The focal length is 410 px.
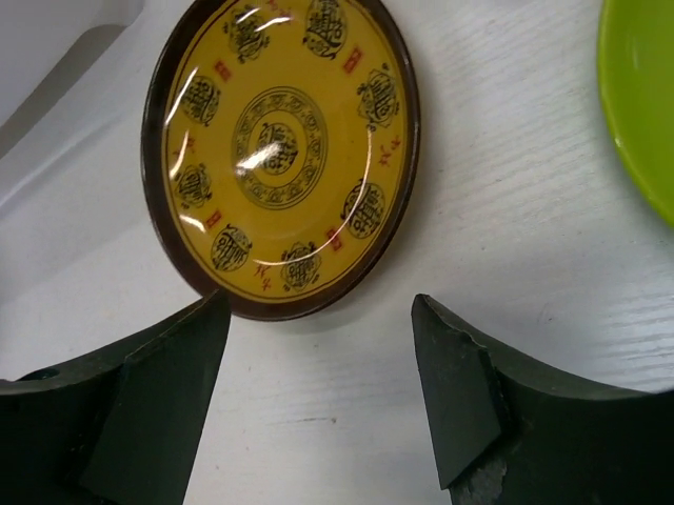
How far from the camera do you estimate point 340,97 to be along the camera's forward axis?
0.168 metres

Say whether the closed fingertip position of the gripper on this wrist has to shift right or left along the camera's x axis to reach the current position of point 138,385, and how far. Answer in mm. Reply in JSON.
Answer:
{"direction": "left", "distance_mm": 34}

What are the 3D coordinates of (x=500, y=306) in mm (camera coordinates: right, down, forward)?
(58, 17, 146)

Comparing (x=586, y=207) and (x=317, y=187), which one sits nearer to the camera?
(x=586, y=207)

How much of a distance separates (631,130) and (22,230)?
389 millimetres

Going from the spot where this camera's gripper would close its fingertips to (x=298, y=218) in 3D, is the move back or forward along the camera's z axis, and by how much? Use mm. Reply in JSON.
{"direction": "forward", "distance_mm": 34}

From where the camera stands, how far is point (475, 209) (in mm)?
147

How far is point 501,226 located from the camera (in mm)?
143

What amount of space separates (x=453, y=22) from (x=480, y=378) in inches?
4.98

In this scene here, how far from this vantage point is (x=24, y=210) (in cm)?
31.5

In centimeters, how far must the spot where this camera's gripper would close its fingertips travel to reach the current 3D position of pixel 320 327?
3.9

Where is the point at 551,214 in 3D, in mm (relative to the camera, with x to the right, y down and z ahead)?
(71, -15, 135)

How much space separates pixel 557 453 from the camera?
5.6 centimetres

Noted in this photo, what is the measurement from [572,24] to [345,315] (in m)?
0.130

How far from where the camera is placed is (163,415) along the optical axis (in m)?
0.095

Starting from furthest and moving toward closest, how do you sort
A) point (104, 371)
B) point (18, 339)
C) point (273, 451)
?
point (18, 339) → point (273, 451) → point (104, 371)

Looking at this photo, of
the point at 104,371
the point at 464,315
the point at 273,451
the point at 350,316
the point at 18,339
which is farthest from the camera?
the point at 18,339

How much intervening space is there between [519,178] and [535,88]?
29 mm

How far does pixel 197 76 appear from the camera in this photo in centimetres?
20.3

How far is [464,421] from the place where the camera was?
0.090 metres

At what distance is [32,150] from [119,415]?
312 mm

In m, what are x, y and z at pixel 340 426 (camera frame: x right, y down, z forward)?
(0.001, 0.075, 0.184)

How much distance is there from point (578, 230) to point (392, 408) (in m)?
0.098

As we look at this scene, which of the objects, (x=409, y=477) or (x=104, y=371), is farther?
(x=409, y=477)

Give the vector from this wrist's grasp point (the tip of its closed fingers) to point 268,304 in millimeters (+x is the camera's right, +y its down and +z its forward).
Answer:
(-24, 4, 34)

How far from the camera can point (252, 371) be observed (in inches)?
8.24

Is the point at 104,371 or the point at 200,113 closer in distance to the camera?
the point at 104,371
